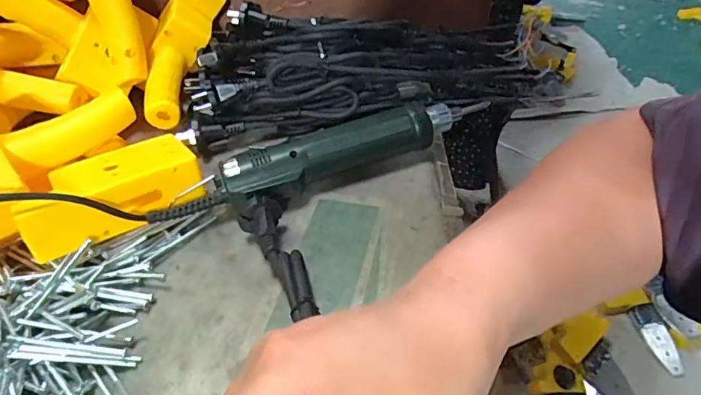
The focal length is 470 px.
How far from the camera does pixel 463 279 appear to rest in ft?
0.622

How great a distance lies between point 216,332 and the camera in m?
0.316

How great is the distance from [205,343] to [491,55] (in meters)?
0.413

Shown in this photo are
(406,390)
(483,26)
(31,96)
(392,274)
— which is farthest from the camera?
(483,26)

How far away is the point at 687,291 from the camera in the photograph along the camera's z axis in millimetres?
270

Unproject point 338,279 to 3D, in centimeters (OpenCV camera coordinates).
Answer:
(-0.9, 5.9, 33.8)

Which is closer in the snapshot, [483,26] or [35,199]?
[35,199]

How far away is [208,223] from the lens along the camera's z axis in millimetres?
387

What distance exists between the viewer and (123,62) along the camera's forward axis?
43.8 cm

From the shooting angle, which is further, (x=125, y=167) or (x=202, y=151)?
(x=202, y=151)

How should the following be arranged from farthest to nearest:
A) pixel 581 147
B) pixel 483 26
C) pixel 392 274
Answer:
pixel 483 26 → pixel 392 274 → pixel 581 147

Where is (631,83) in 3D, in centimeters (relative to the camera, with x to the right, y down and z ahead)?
(119.4, -48.5, 200.4)

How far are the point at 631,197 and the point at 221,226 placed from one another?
11.40 inches

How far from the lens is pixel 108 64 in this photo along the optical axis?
17.46 inches

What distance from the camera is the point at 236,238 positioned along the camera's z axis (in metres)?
0.374

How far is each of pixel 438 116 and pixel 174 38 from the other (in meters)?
0.271

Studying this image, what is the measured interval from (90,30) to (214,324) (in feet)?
1.016

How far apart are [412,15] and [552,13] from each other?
236.6 cm

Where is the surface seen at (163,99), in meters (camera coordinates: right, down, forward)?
(-0.166, -0.087, 0.419)

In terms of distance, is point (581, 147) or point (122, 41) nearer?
point (581, 147)

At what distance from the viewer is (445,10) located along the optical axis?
0.514m

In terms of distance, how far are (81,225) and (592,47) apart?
2.390 meters

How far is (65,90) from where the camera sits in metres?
0.432
